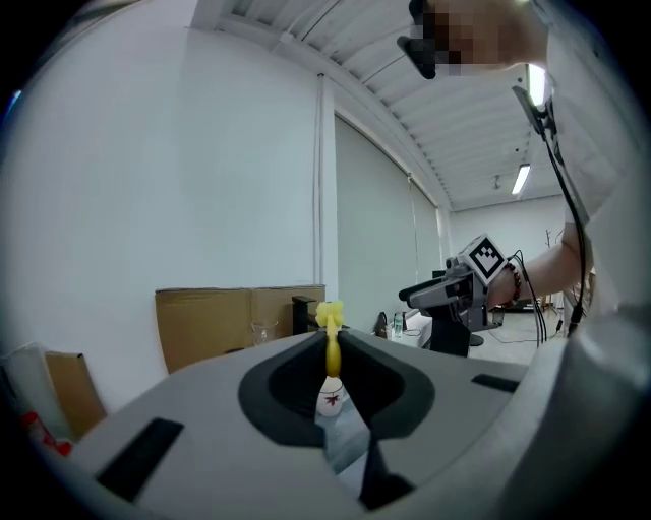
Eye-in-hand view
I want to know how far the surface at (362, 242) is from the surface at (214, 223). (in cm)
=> Looks like 106.4 centimetres.
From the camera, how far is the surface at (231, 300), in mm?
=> Depth: 436 millimetres.
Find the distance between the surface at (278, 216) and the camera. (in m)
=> Somewhere near 0.598 metres.
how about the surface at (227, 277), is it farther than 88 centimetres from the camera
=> No.
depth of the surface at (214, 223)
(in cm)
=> 44.0 centimetres from the camera.
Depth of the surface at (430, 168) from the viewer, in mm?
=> 2330 millimetres or so.
